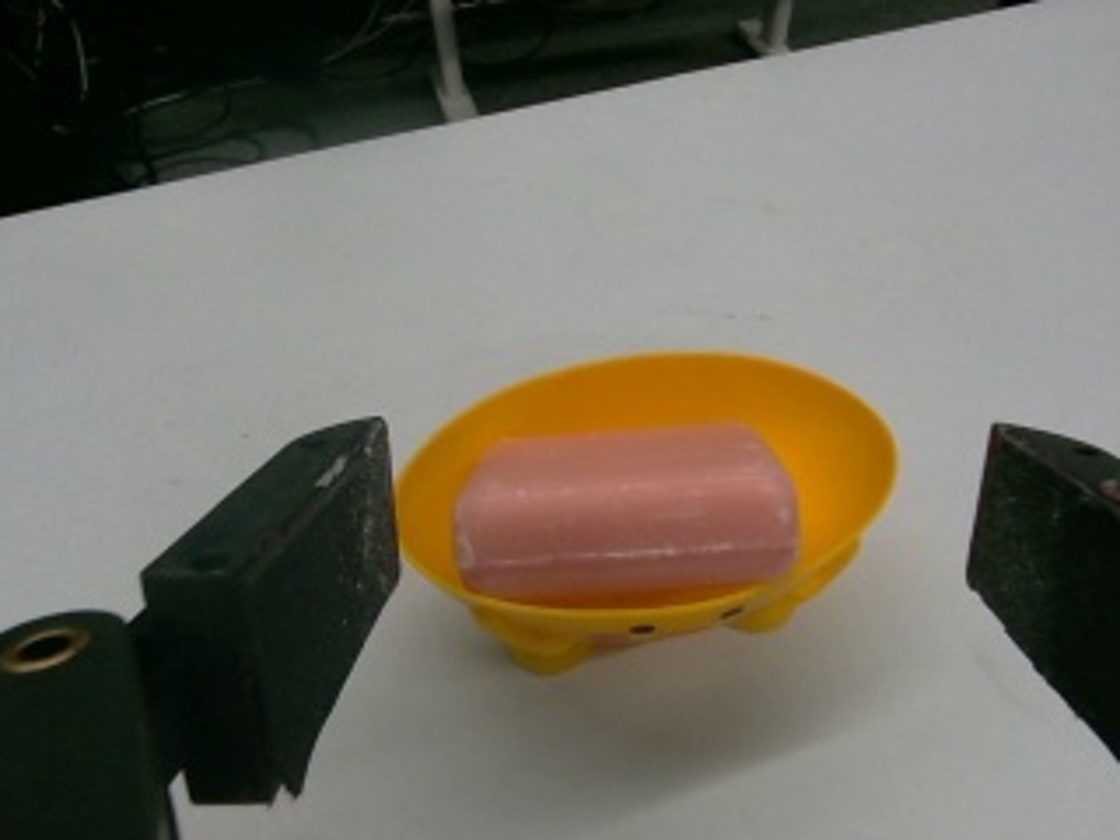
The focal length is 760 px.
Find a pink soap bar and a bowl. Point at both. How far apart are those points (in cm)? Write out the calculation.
Pink soap bar: pixel (600, 516), depth: about 16.4 cm
Bowl: pixel (656, 390), depth: about 21.5 cm
Difference in the image plane: about 3.3 cm
Depth difference = 21.5 - 16.4 = 5.1 cm
Total distance = sqrt(difference in the image plane^2 + depth difference^2) = sqrt(3.3^2 + 5.1^2) = 6.1 cm
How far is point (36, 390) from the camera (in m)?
0.277
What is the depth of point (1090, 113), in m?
0.393
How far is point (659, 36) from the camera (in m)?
1.628
